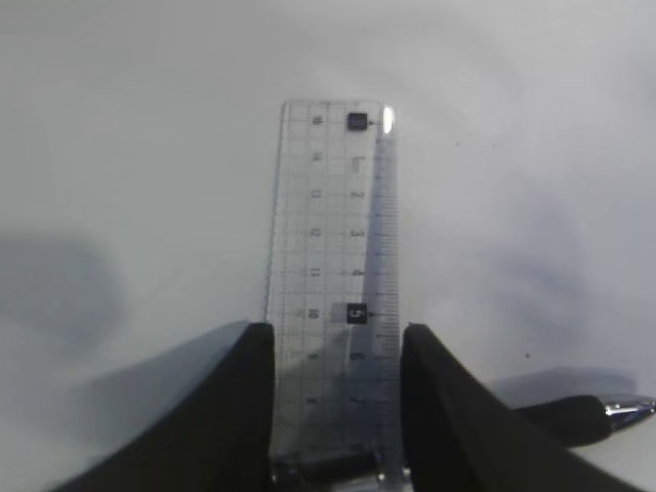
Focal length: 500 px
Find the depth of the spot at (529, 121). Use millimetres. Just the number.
141
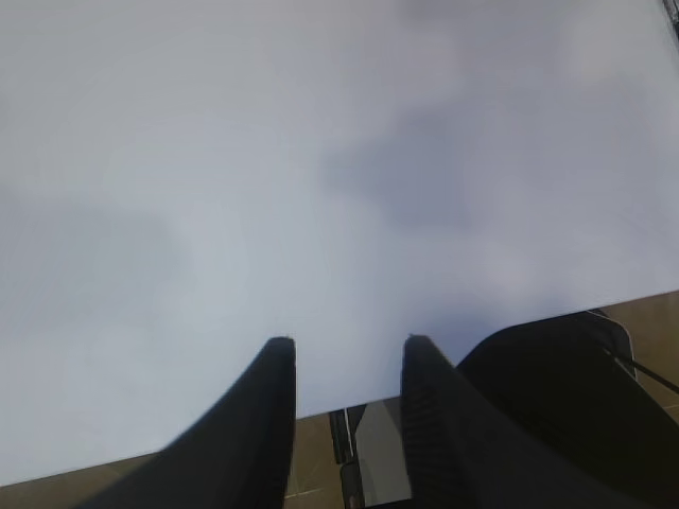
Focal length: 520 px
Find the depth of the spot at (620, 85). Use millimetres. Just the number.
305
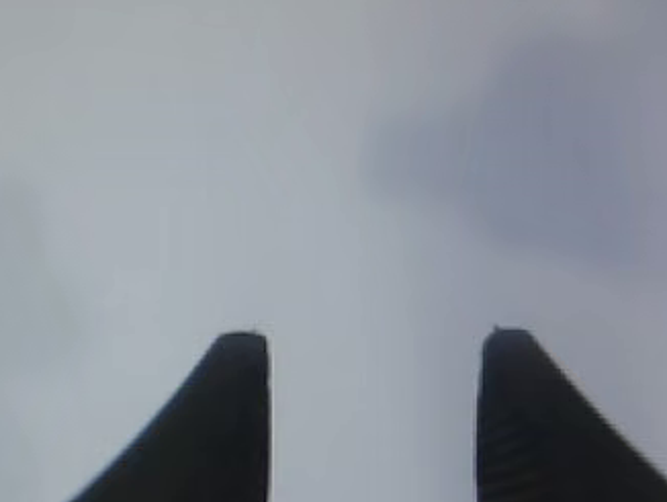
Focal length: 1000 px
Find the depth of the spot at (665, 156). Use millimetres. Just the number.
319
